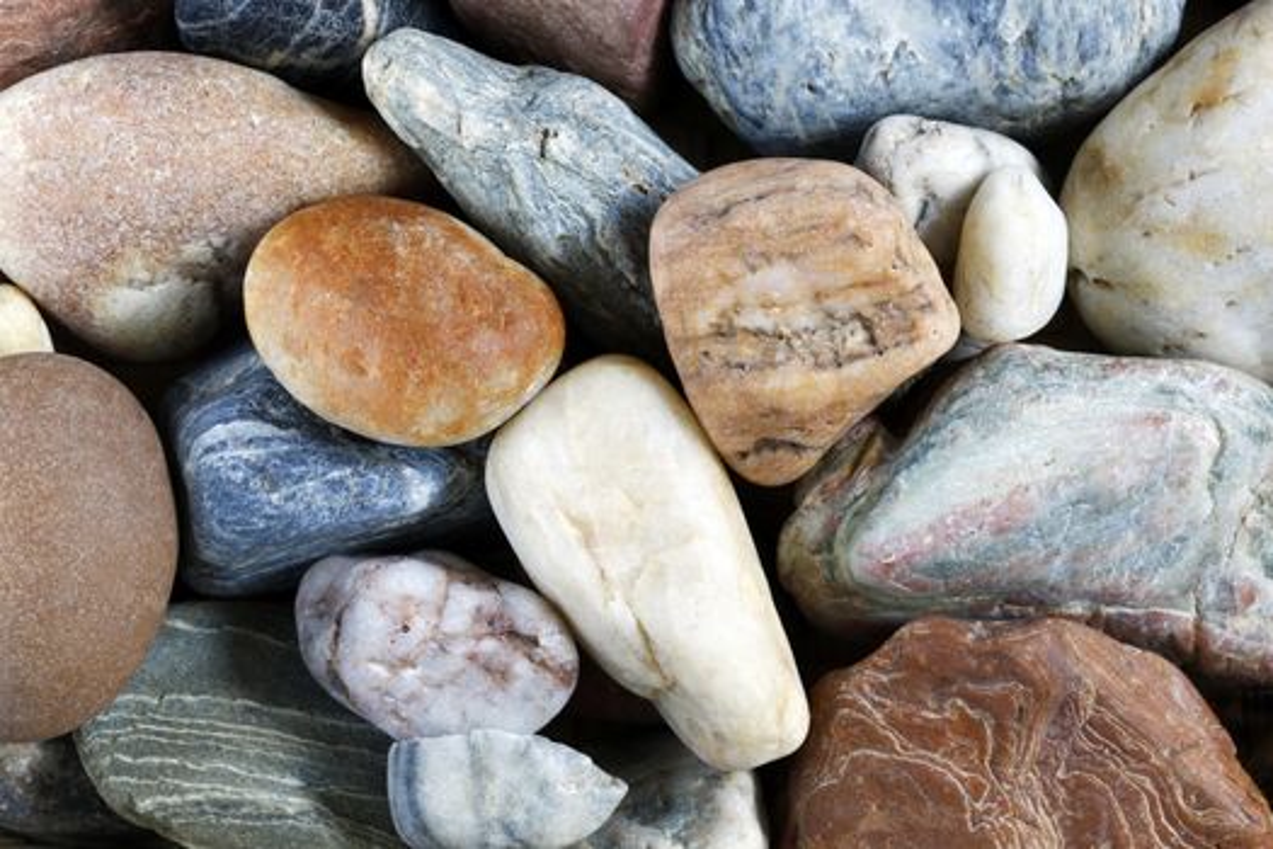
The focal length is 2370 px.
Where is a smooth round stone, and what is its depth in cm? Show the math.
Position in the image: (398, 321)
Edge pixels: (248, 270), (554, 369)
Apparent size = √((554 - 248)² + (369 - 270)²) = 322 px
True size ≈ 3.9 cm
Distance from the camera = focal length × true size / apparent size = 2370 × 3.9 / 322 = 28.7 cm
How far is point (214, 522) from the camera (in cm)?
30.0
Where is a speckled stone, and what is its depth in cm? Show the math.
Position in the image: (539, 173)
Edge pixels: (391, 35), (663, 348)
Apparent size = √((663 - 391)² + (348 - 35)²) = 415 px
True size ≈ 5.2 cm
Distance from the camera = focal length × true size / apparent size = 2370 × 5.2 / 415 = 29.7 cm
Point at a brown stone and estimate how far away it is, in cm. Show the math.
Position in the image: (794, 306)
Edge pixels: (781, 161), (803, 471)
Apparent size = √((803 - 781)² + (471 - 161)²) = 311 px
True size ≈ 3.7 cm
Distance from the camera = focal length × true size / apparent size = 2370 × 3.7 / 311 = 28.2 cm
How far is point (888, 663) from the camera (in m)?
0.294
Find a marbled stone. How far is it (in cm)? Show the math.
Position in the image: (648, 556)
Edge pixels: (551, 386), (769, 760)
Apparent size = √((769 - 551)² + (760 - 386)²) = 433 px
True size ≈ 5.4 cm
Distance from the camera = focal length × true size / apparent size = 2370 × 5.4 / 433 = 29.6 cm
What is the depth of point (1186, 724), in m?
0.286
